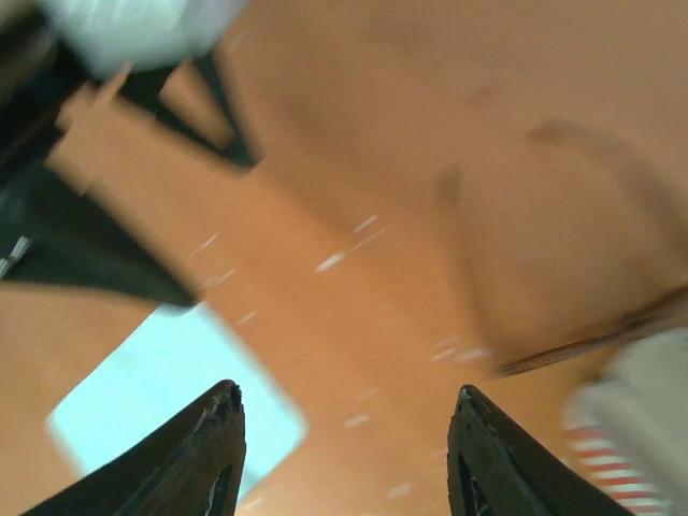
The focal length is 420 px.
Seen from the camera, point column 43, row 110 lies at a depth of 6 inches.
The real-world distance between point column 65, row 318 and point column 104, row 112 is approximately 7 inches.
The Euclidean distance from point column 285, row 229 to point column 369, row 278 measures 3 inches.
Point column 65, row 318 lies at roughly 12 inches from the camera.
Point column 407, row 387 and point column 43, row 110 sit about 9 inches from each other.
